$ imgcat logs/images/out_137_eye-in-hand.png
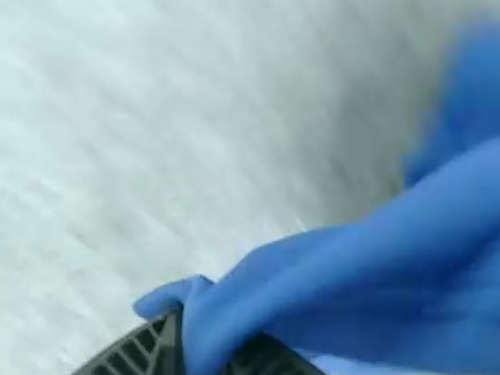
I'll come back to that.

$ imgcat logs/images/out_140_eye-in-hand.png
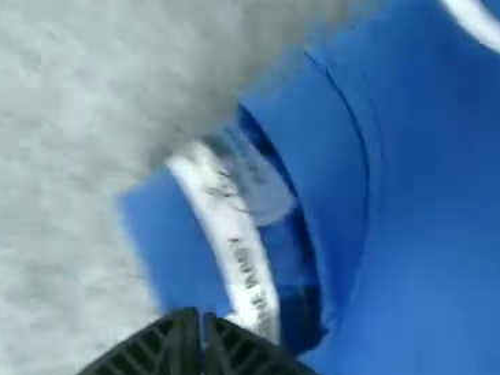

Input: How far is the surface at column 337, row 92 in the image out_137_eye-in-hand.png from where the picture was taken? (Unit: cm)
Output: 30.7 centimetres
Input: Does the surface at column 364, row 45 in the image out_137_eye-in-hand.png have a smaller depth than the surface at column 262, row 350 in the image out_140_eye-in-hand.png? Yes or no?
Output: No
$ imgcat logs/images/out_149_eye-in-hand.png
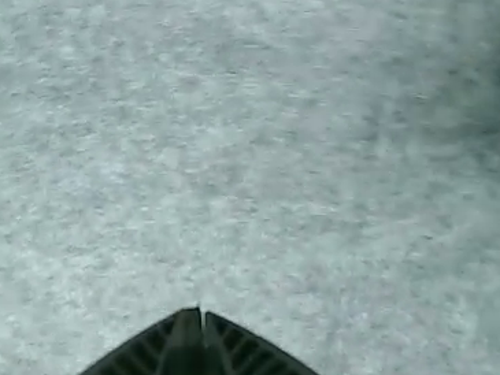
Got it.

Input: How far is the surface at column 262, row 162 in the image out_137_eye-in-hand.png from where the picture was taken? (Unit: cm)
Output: 31.2 centimetres
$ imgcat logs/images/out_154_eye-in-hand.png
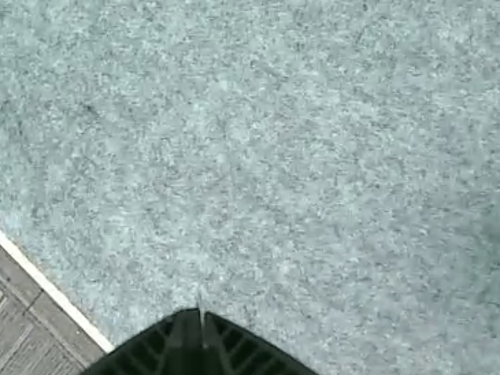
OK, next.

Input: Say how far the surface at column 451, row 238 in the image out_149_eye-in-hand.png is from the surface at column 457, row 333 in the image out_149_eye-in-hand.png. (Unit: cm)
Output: 3.8 centimetres
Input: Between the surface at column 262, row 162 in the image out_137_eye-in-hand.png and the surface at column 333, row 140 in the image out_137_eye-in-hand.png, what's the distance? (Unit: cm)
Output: 3.7 centimetres
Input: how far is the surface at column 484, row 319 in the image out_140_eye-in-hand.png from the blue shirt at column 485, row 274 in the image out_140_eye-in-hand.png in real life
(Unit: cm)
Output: 1.2 centimetres
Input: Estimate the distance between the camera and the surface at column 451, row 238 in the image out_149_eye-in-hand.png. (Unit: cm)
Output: 25.0 centimetres
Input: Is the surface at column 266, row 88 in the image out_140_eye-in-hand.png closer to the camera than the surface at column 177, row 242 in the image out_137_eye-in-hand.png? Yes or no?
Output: Yes
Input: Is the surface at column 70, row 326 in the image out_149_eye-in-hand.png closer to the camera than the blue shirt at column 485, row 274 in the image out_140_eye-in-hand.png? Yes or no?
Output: No
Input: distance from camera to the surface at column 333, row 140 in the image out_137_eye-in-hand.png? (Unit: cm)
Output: 30.4 centimetres
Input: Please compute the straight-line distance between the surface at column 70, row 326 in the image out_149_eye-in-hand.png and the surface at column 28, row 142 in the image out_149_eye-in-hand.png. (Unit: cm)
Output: 8.7 centimetres
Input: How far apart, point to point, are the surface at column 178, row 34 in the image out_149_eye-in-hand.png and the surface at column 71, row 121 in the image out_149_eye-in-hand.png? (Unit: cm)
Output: 6.2 centimetres
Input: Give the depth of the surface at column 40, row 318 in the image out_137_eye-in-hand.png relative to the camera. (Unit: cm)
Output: 33.1 centimetres
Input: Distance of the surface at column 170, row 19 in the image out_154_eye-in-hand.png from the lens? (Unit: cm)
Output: 28.5 centimetres
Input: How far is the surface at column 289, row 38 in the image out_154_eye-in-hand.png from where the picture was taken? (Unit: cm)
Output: 27.1 centimetres
